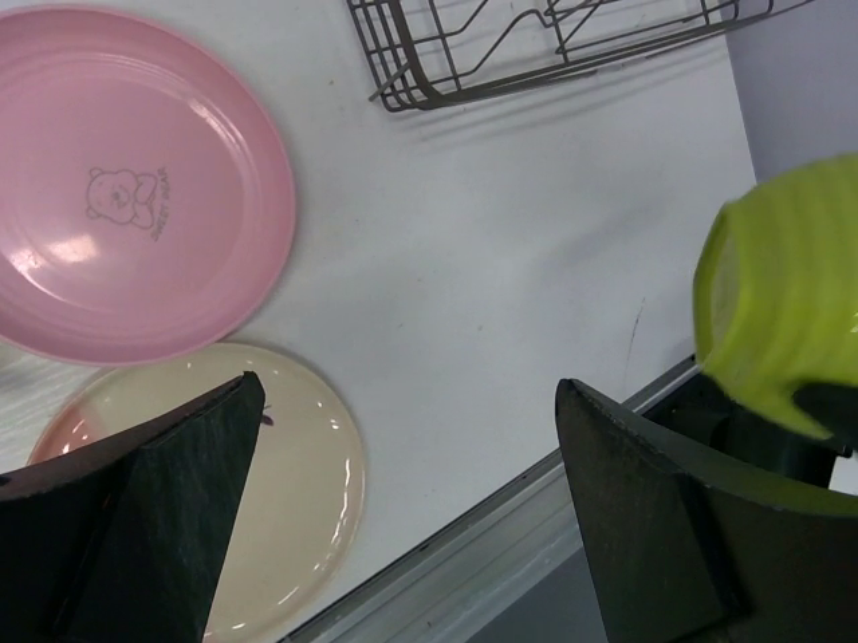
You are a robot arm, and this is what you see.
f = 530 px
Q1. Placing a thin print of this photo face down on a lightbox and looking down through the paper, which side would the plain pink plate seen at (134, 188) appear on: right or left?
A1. right

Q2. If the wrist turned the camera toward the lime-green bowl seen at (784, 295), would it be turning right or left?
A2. right

